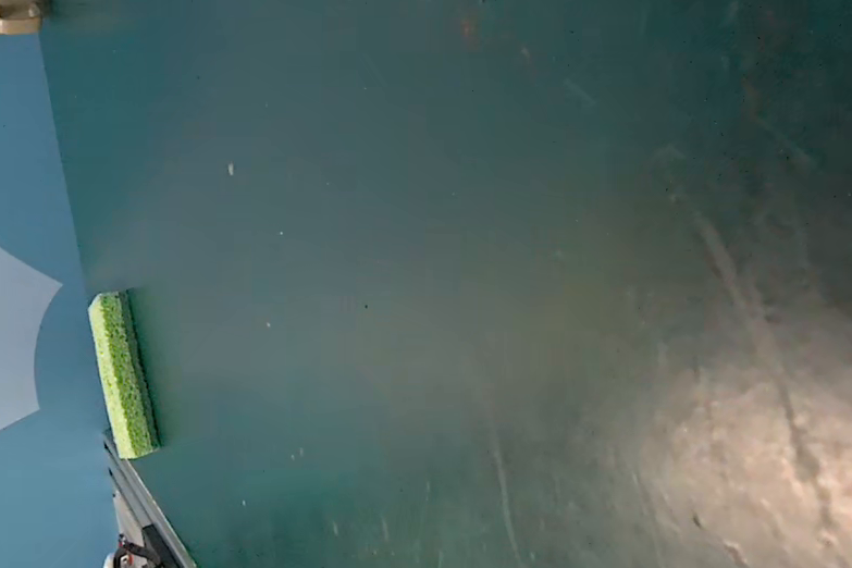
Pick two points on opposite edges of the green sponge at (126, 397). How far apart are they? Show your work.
Real span ~ 11.6 cm
Opposite edges: (104, 293), (139, 456)
Span in pixels = sqrt((139 - 104)**2 + (456 - 293)**2) = 167 px
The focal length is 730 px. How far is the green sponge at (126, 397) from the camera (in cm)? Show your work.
Depth = focal length * real span / span in pixels = 730 * 11.6 / 167 = 50.7 cm
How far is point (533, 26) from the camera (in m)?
0.15
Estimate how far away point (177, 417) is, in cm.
47.4
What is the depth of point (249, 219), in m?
0.30
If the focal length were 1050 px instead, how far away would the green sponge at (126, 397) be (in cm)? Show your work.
Depth = focal length * real span / span in pixels = 1050 * 11.6 / 167 = 72.9 cm
